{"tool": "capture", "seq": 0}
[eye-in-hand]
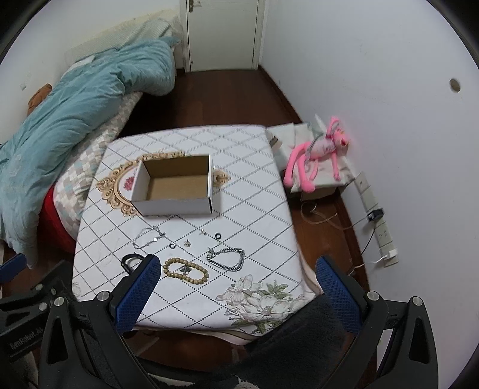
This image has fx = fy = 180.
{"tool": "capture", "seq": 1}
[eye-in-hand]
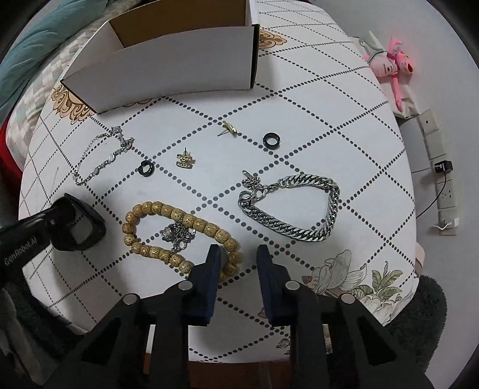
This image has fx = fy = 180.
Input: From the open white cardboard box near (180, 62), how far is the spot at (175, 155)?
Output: 0.079 m.
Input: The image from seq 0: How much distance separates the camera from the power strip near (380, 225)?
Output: 0.619 m.
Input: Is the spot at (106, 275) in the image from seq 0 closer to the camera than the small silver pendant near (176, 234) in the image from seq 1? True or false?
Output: False.
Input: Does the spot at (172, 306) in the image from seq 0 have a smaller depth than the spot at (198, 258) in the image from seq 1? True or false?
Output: False.
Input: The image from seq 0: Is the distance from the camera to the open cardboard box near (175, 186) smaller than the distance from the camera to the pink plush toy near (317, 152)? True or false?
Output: True.
